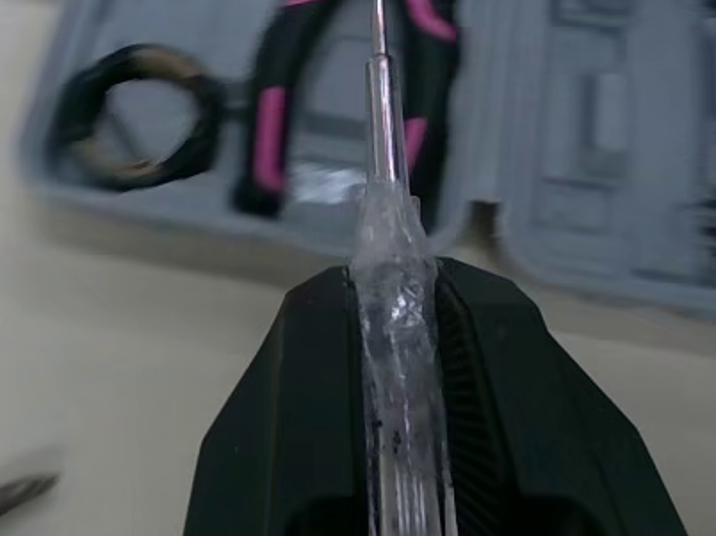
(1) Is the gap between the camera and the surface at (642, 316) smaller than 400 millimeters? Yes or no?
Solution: Yes
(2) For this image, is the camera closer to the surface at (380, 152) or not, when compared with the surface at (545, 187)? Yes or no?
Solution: Yes
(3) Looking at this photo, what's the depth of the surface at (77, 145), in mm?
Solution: 186 millimeters
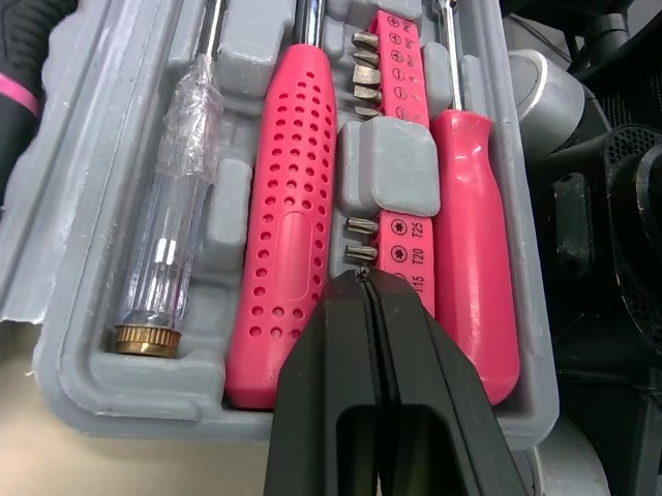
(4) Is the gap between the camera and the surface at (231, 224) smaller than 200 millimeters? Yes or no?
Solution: Yes
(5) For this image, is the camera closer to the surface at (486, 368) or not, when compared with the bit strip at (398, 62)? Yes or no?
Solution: Yes
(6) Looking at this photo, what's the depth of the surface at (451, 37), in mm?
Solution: 138 millimeters
